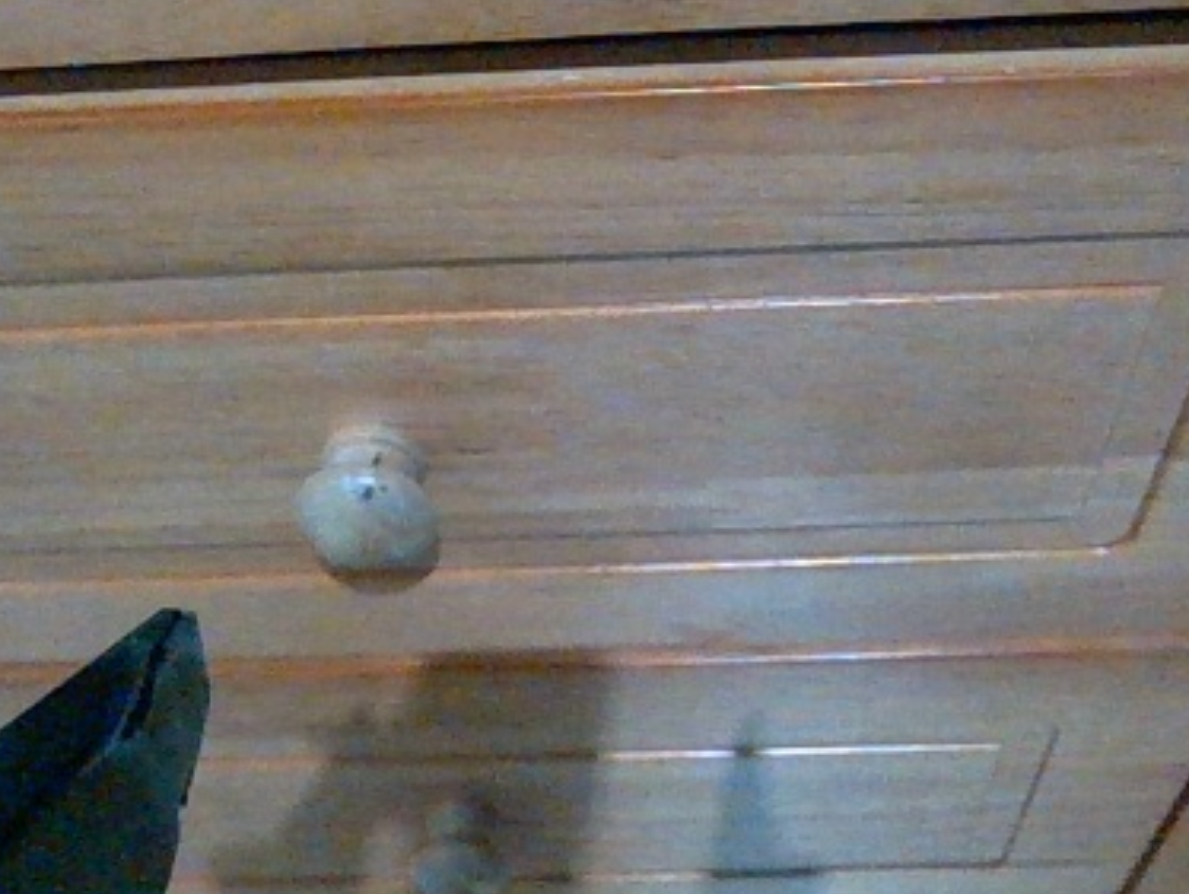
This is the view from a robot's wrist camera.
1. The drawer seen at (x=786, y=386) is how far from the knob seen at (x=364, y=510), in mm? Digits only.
82
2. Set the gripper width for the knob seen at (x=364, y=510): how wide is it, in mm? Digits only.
26
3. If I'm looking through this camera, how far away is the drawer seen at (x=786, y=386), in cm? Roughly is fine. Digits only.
23
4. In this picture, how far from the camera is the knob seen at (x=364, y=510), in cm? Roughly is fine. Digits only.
24
